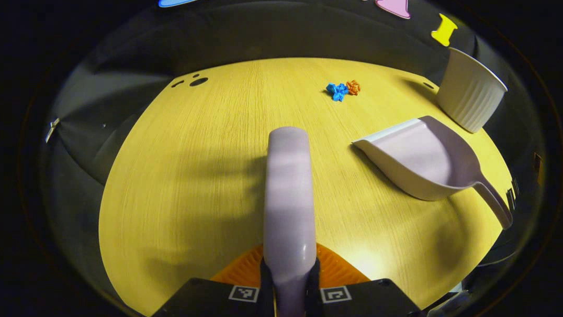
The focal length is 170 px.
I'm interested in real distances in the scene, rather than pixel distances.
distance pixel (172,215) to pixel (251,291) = 6.0 in
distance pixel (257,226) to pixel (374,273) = 5.5 in
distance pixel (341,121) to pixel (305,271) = 9.5 in
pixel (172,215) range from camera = 6.2 in
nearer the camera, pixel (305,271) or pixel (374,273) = Pixel (305,271)
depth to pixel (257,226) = 6.1 in
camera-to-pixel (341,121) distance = 10.0 in
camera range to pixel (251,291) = 2.3 in
